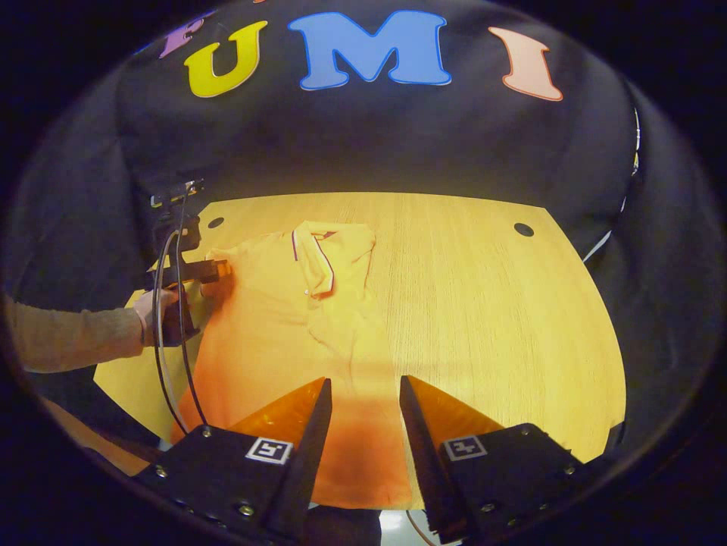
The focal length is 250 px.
Q: Which object, the surface at x=312, y=229 or the surface at x=471, y=447, has more distance to the camera?
A: It's the surface at x=312, y=229.
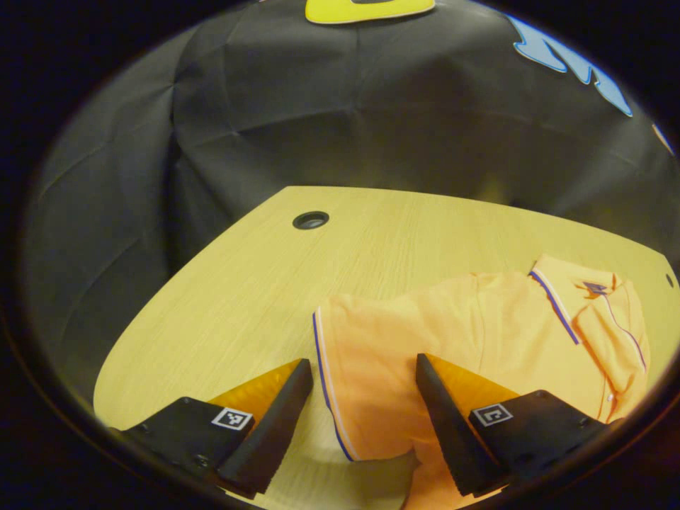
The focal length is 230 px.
Q: Which object, the surface at x=246, y=128 or the surface at x=332, y=391, has more distance to the camera?
A: It's the surface at x=246, y=128.
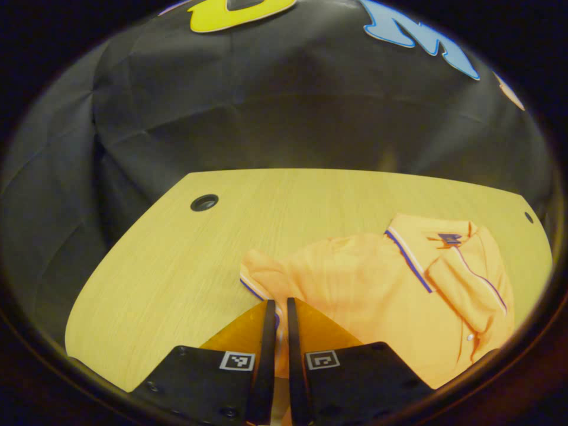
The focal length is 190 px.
Q: Which object, the surface at x=281, y=300 or the surface at x=394, y=177, has more distance to the camera?
A: It's the surface at x=394, y=177.
